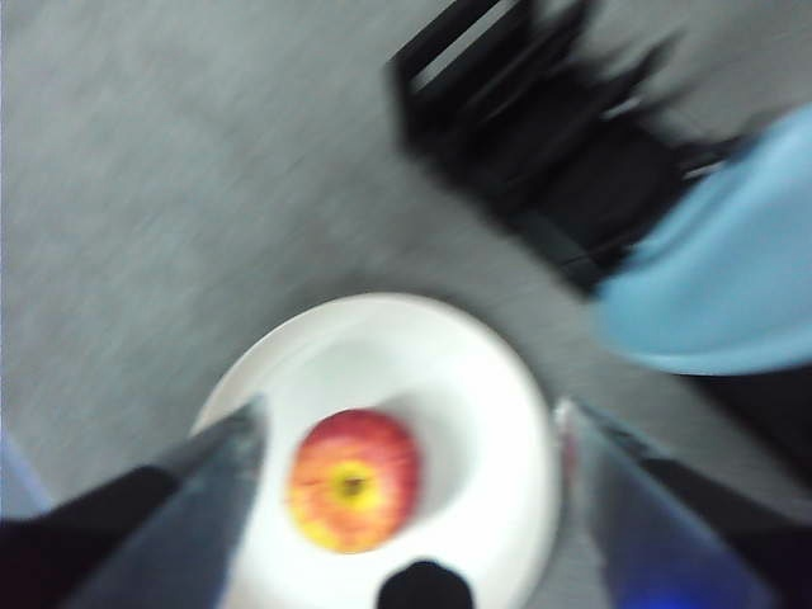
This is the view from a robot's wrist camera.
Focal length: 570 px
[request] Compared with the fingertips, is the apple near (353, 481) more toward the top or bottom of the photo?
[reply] bottom
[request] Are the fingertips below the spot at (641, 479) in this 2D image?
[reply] no
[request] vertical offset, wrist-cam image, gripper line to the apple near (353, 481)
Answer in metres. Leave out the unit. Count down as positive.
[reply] +0.099
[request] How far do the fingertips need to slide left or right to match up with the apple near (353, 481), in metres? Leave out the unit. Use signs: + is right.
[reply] -0.029
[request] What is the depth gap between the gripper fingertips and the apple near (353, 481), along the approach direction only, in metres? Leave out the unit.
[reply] 0.100
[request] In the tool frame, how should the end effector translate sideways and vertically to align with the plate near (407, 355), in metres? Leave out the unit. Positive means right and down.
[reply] (-0.004, +0.078)
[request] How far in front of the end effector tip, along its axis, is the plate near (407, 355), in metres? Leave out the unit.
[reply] 0.185
